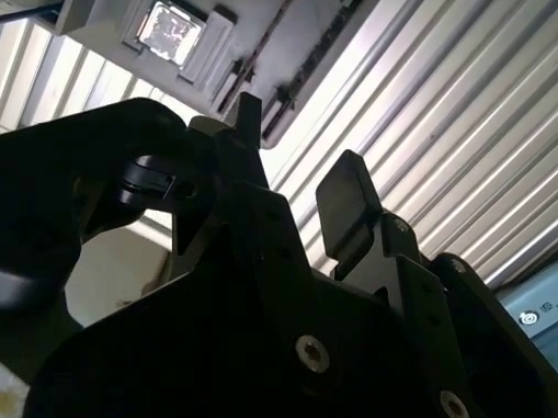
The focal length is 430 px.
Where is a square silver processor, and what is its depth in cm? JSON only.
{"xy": [170, 32], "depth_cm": 28.5}
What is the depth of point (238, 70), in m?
0.303
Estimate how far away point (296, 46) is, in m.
0.297
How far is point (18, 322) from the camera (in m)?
0.063
